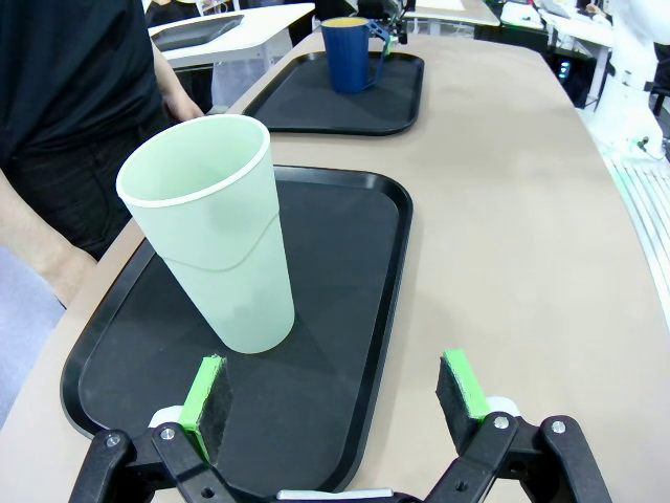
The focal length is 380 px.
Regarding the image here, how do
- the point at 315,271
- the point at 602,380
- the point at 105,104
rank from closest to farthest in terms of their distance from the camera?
the point at 602,380
the point at 315,271
the point at 105,104

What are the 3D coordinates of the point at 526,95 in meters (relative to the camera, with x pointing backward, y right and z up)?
(-0.569, 0.340, 0.287)

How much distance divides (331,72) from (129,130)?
0.33m

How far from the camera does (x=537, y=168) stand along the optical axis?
0.42m

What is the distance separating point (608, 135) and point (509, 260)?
2.092ft

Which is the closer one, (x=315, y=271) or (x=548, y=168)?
(x=315, y=271)

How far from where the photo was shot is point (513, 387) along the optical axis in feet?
0.82

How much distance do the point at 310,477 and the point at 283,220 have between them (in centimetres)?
24.9

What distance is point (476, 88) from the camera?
1.936 feet

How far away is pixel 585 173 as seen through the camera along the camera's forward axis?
416 mm

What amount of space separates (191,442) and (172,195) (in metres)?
0.17

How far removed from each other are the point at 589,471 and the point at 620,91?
870mm

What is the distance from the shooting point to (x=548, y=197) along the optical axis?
386 millimetres

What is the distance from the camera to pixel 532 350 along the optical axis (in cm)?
26.7

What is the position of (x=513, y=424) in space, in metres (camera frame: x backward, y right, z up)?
(-0.085, 0.047, -0.044)

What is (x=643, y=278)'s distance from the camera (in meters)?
0.30

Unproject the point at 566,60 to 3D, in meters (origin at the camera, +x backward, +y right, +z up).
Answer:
(-1.860, 1.488, 1.265)

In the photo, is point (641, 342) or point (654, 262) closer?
point (641, 342)

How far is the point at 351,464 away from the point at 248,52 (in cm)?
104.1

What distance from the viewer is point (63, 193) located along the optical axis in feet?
1.37

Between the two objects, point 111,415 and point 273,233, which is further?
point 111,415

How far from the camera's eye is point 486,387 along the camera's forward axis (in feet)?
0.83

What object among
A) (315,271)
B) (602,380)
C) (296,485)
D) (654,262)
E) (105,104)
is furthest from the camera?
(654,262)
